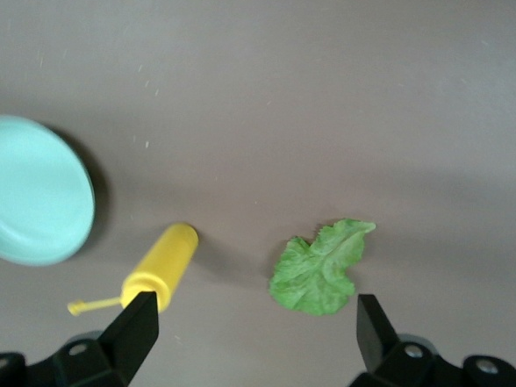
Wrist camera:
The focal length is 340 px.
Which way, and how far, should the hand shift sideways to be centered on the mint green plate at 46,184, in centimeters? Left by 31.2cm.
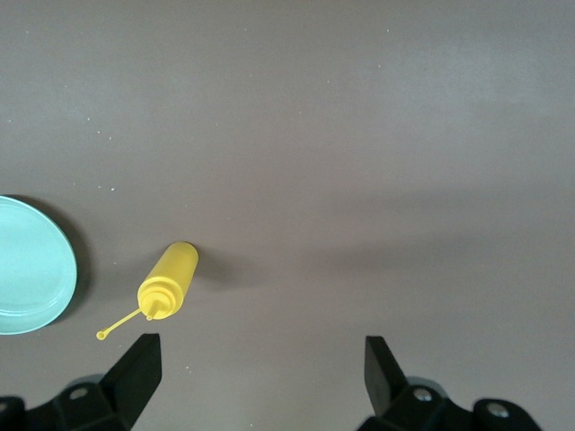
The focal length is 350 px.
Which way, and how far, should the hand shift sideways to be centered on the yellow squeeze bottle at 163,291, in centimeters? Left by 11.9cm.
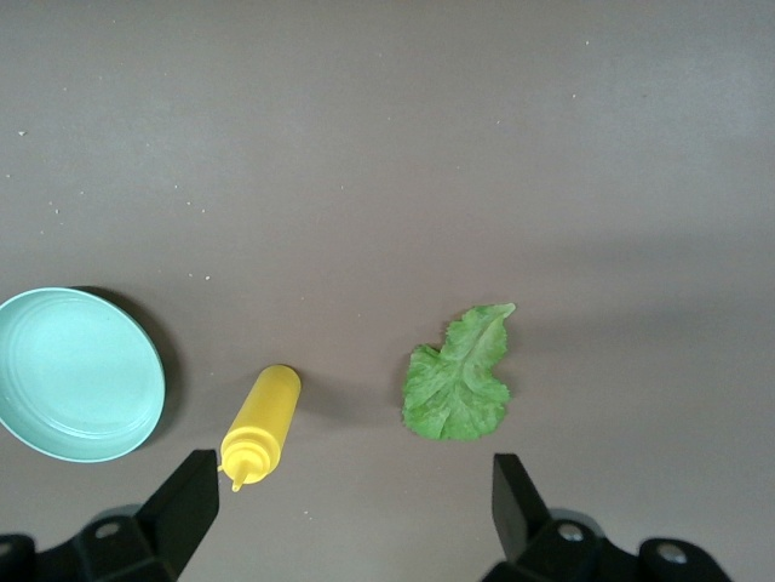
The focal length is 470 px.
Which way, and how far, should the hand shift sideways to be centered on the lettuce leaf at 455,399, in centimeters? Right by 8.4cm.
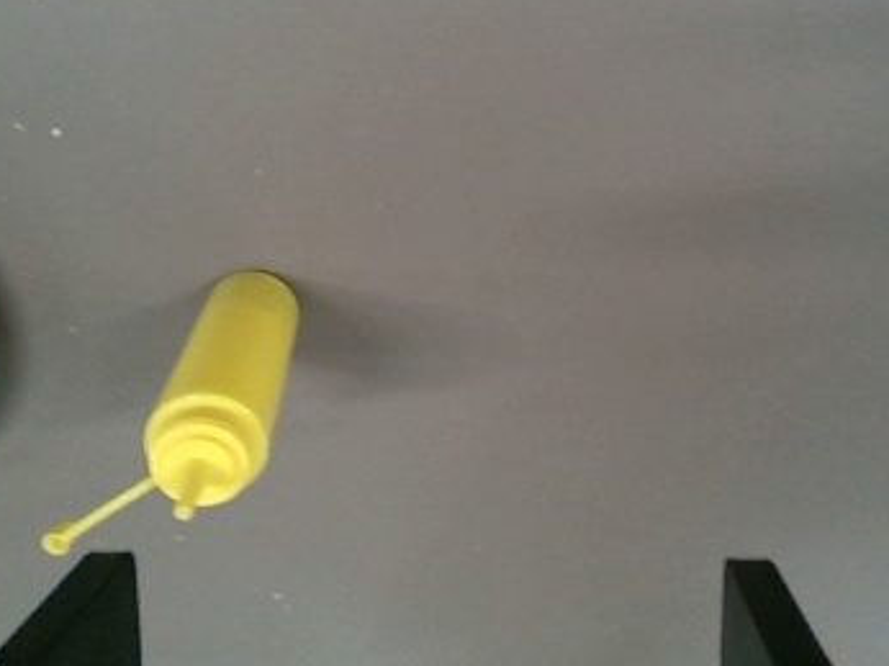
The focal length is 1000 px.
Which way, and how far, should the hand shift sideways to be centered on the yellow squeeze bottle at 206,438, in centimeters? Left by 10.3cm.
